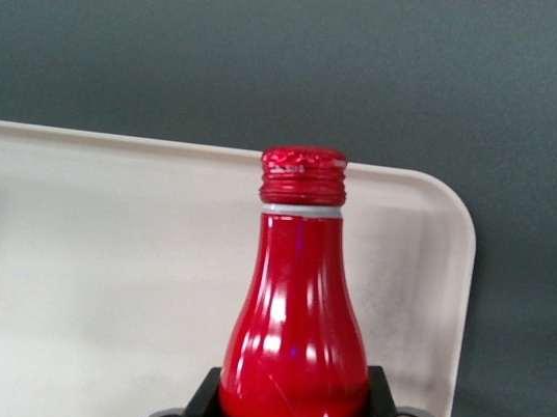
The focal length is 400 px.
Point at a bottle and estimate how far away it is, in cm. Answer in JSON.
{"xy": [294, 383], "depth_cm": 11.3}
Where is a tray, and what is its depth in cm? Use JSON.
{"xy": [118, 239], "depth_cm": 22.2}
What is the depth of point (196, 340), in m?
0.214
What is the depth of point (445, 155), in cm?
20.4
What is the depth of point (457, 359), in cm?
19.2
